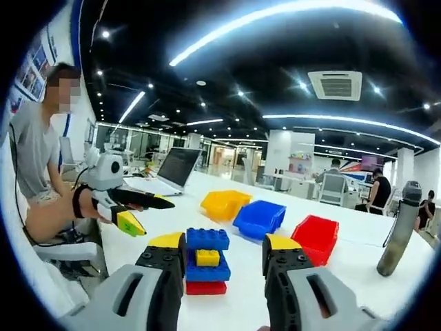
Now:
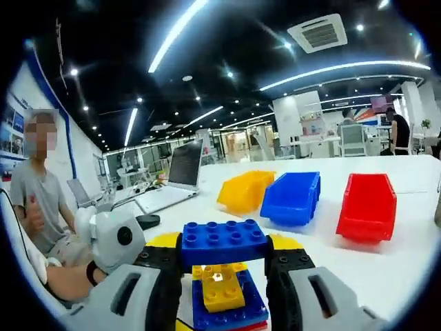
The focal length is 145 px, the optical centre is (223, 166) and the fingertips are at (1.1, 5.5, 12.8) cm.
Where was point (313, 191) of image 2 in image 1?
[276, 218]
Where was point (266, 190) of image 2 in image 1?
[241, 208]
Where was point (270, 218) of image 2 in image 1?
[239, 228]
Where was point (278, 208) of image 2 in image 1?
[247, 223]
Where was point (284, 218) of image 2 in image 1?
[249, 231]
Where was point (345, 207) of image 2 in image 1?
[295, 235]
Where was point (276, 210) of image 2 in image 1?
[245, 224]
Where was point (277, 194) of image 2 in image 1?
[248, 213]
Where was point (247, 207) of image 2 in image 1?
[223, 216]
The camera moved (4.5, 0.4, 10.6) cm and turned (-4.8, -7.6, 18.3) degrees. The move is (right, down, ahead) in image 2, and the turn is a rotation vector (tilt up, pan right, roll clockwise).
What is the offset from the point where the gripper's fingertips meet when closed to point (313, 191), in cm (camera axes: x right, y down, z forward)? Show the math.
In image 1: (276, 218)
Lens distortion: too large to triangulate
Depth by eye ≈ 24.9 cm
Right of the camera ≈ 18.2 cm
Down from the camera ≈ 5.0 cm
Offset = (right, down, depth) − fingertips = (18.2, 5.0, 24.9) − (1.1, 5.5, 12.8) = (17.1, -0.5, 12.1) cm
Between the fingers? no
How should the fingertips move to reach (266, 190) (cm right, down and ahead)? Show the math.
In image 1: (241, 208)
Lens distortion: small
With the camera's turn undone = (241, 208) rotated by (4.8, 7.6, -18.3) degrees = (271, 186)
Parallax in x = 271 − 266 = 5 px, too small to triangulate
Depth by eye ≈ 32.1 cm
Right of the camera ≈ 9.8 cm
Down from the camera ≈ 5.5 cm
Offset = (right, down, depth) − fingertips = (9.8, 5.5, 32.1) − (1.1, 5.5, 12.8) = (8.7, 0.0, 19.3) cm
Between the fingers? no
